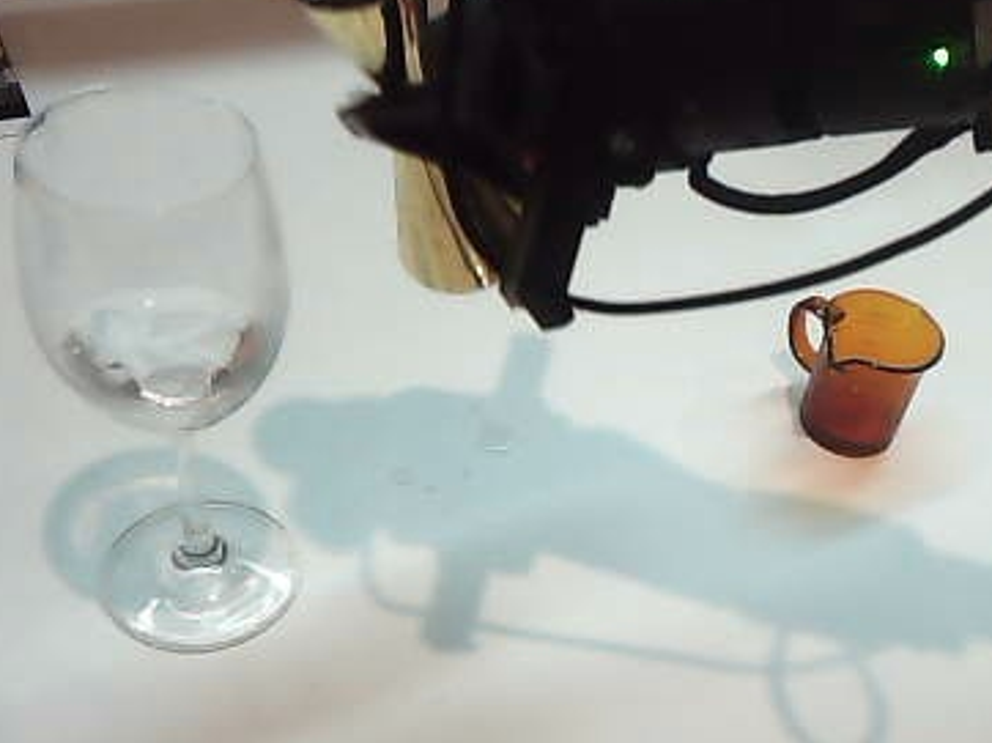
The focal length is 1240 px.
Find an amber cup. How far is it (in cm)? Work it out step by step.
Position in the image: (872, 355)
Opposite edges: (860, 292), (882, 447)
Apparent size = √((882 - 860)² + (447 - 292)²) = 157 px
Physical size ≈ 7.6 cm
Depth = focal length · physical size / apparent size = 1240 · 7.6 / 157 = 60.0 cm
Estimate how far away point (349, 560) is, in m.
0.520
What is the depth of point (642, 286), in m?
0.672
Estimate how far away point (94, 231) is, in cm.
34.4
